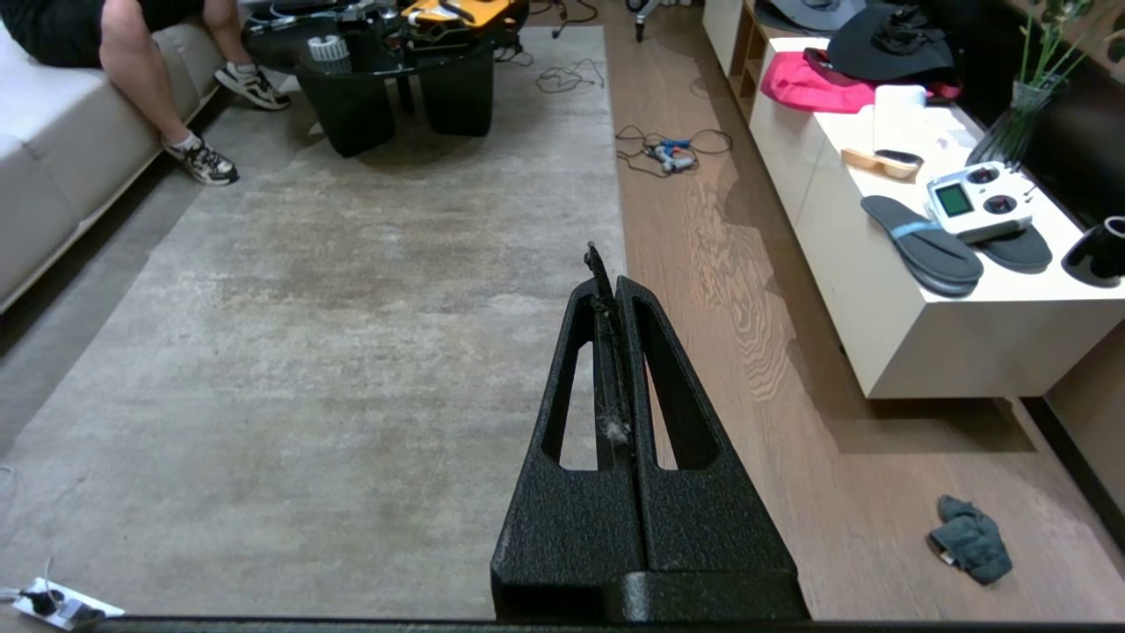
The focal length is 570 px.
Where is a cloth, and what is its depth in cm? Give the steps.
Pixel: (969, 537)
Edges: (953, 565), (988, 515)
Span in the image = √((988 - 953)² + (565 - 515)²) = 61 px
Physical span ≈ 11.7 cm
Distance from the camera = focal length · physical span / span in the image = 570 · 11.7 / 61 = 109.3 cm
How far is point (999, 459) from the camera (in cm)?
123.6
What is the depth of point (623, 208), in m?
1.85
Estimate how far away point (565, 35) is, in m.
2.81
